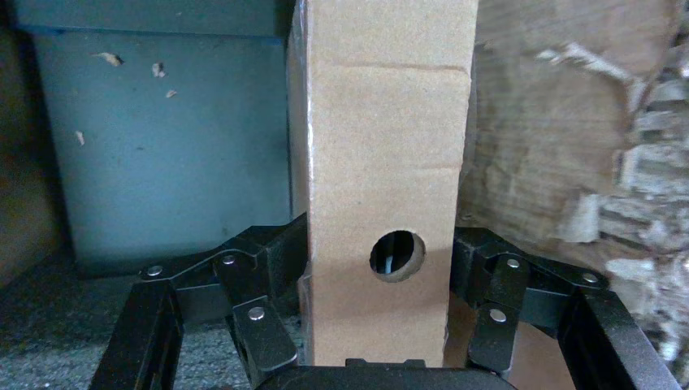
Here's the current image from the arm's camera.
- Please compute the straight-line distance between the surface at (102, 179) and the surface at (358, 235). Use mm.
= 234
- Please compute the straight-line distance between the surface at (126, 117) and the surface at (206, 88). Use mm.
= 61
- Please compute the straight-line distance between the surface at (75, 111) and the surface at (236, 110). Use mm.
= 109
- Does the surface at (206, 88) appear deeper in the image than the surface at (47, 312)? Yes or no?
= Yes.
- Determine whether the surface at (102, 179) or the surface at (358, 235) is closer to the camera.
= surface at (358, 235)
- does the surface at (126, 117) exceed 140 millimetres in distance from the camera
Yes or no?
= Yes.
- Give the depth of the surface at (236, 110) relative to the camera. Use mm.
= 273
